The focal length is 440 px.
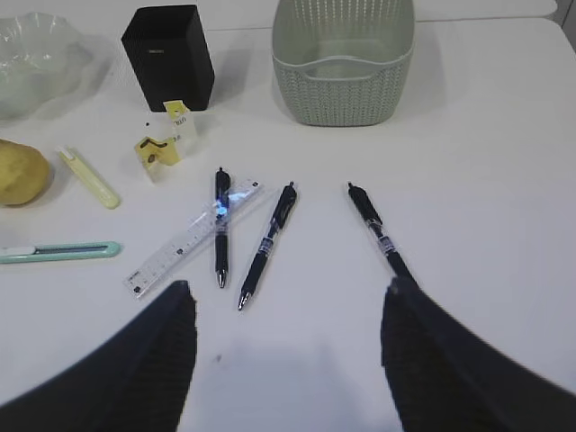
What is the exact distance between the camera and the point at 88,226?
46.2cm

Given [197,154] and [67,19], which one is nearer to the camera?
[197,154]

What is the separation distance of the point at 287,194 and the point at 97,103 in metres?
0.315

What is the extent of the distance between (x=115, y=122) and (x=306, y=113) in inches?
9.72

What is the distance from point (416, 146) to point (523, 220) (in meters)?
0.133

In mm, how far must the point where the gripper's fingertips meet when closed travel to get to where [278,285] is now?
281

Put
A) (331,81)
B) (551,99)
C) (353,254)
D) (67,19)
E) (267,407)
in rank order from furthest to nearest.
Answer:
1. (67,19)
2. (551,99)
3. (331,81)
4. (353,254)
5. (267,407)

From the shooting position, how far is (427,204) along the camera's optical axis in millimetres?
436

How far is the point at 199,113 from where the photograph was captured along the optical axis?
55.9 cm

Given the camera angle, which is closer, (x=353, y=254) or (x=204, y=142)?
(x=353, y=254)

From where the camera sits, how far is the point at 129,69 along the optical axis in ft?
2.081

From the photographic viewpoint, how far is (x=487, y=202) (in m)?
0.431

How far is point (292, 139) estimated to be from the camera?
1.686 ft

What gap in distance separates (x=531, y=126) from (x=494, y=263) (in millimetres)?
187

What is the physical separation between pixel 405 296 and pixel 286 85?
0.400 m

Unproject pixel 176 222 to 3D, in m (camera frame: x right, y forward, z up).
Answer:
(-0.116, 0.453, -0.024)

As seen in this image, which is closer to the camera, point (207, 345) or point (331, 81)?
point (207, 345)

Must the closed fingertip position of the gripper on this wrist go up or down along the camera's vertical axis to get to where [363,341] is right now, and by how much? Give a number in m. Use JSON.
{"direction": "down", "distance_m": 0.090}

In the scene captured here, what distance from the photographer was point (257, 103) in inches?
22.11

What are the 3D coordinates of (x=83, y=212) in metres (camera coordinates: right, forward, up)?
(-0.220, 0.474, -0.015)

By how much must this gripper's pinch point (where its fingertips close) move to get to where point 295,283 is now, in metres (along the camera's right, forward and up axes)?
(0.007, 0.276, -0.051)

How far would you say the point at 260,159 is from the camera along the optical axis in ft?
1.635

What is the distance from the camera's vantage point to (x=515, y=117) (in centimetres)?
49.8

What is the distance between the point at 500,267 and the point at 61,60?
0.639 m

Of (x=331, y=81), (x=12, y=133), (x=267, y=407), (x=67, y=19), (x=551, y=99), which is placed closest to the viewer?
(x=267, y=407)

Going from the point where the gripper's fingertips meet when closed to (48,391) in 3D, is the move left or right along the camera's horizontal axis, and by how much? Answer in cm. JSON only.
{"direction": "left", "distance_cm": 3.7}

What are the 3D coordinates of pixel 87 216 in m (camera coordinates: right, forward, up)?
(-0.214, 0.471, -0.018)
